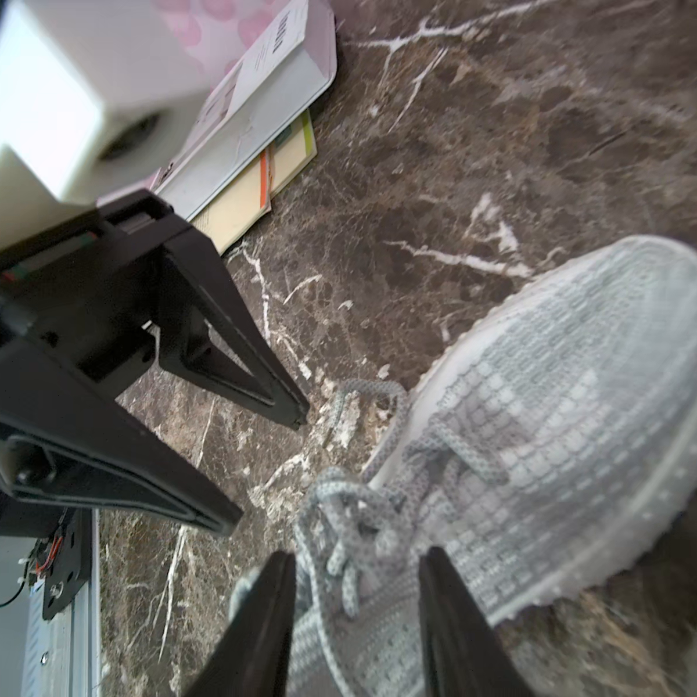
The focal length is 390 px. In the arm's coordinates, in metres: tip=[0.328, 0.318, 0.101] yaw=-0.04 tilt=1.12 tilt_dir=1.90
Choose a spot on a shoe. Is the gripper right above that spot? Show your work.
Shoe: pixel (538, 463)
Spot straight below the gripper: (488, 583)
Offset right in the picture ≈ 0.039 m
Offset up in the picture ≈ 0.029 m
Picture right, in the arm's axes = (cos(yaw), sin(yaw)) = (cos(-0.04), sin(-0.04)) = (0.999, -0.040)
Picture up, in the arm's axes = (-sin(yaw), cos(yaw)) = (0.040, 0.999)
Move = offset right × picture right + offset up × picture up = 0.039 × (0.999, -0.040) + 0.029 × (0.040, 0.999) = (0.040, 0.027) m
Target = tip + move = (0.328, 0.318) + (0.040, 0.027) = (0.368, 0.345) m
Length of the move = √(0.040² + 0.027²) = 0.048 m
Lined up (within 0.02 m)? 0.048 ≥ 0.02, so no
